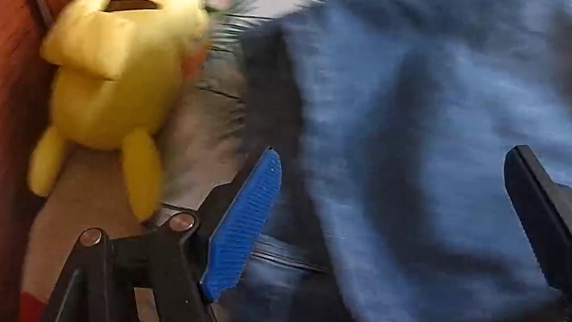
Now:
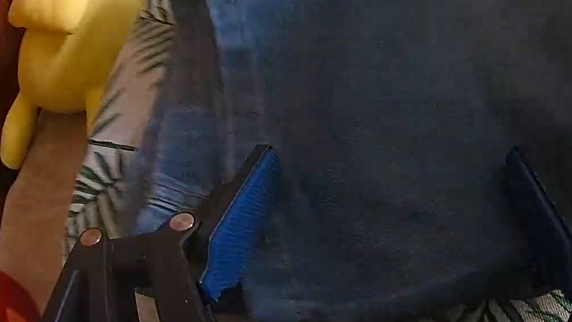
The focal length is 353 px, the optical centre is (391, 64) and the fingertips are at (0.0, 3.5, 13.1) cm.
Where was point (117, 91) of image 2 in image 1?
[187, 162]
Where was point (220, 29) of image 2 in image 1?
[302, 103]
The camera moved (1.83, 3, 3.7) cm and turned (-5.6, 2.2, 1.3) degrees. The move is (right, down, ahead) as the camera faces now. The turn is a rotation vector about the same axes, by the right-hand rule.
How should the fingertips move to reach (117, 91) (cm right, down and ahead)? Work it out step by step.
In image 1: (187, 162)
Lens distortion: too large to triangulate
Depth by eye ≈ 15.1 cm
Right of the camera ≈ -15.2 cm
Down from the camera ≈ 1.5 cm
From the fingertips = (right, down, depth) - fingertips = (-15.2, 1.5, 15.1) - (0.0, 3.5, 13.1) = (-15.2, -2.0, 2.0) cm
Would closing now pinch that exact spot? no
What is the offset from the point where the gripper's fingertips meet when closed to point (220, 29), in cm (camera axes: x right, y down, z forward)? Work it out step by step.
In image 1: (302, 103)
Lens distortion: too large to triangulate
Depth by eye ≈ 14.1 cm
Right of the camera ≈ -7.5 cm
Down from the camera ≈ -1.5 cm
From the fingertips = (right, down, depth) - fingertips = (-7.5, -1.5, 14.1) - (0.0, 3.5, 13.1) = (-7.5, -5.0, 1.0) cm
Would closing now pinch that exact spot? no
